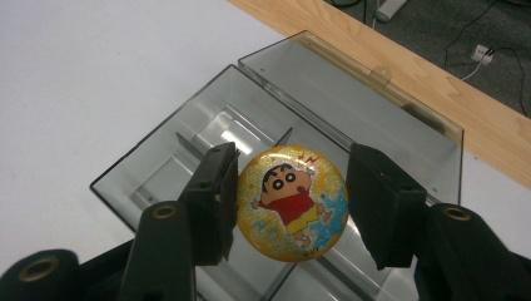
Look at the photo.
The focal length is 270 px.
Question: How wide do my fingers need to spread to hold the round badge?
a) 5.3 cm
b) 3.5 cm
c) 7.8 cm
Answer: b) 3.5 cm

